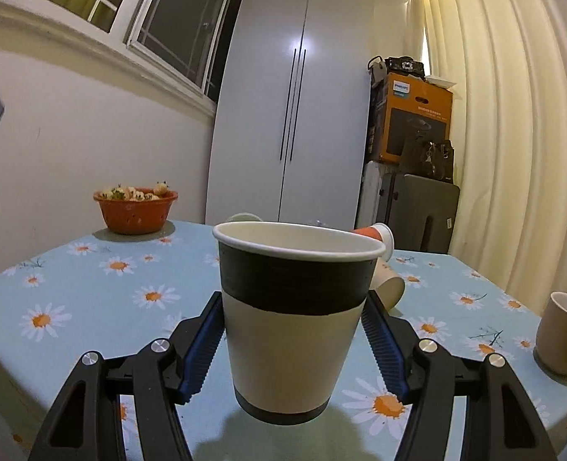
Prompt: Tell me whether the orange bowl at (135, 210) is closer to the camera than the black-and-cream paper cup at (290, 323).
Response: no

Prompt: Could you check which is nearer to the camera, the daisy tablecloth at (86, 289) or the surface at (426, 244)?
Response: The daisy tablecloth at (86, 289), by the look of it.

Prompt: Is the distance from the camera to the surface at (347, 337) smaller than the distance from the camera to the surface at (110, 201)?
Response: yes

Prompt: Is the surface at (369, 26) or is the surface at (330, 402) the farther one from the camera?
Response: The surface at (369, 26) is the farther one.

